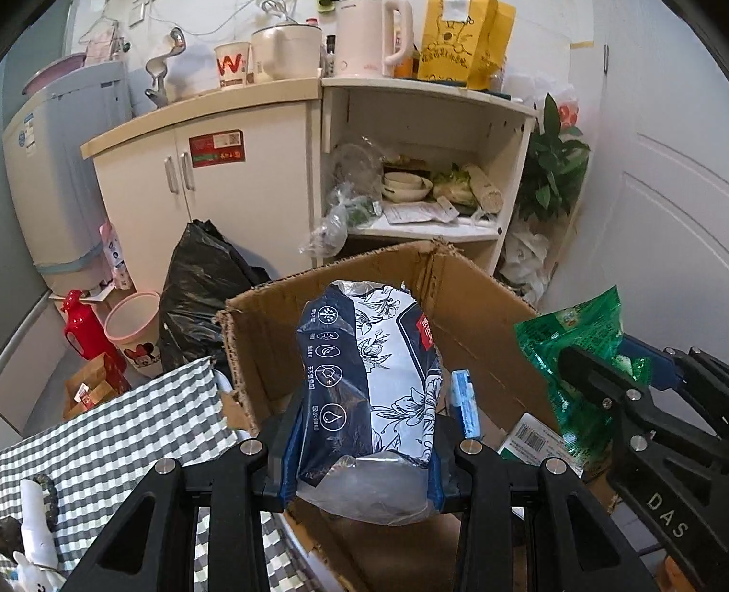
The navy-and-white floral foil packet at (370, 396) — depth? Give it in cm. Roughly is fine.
9cm
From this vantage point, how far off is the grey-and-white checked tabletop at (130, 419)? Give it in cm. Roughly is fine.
22cm
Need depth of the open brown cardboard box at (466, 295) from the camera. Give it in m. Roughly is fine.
0.29m
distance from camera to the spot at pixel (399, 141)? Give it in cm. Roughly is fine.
90cm
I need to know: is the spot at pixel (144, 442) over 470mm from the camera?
no
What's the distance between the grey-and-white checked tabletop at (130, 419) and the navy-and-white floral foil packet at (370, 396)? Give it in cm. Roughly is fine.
29cm
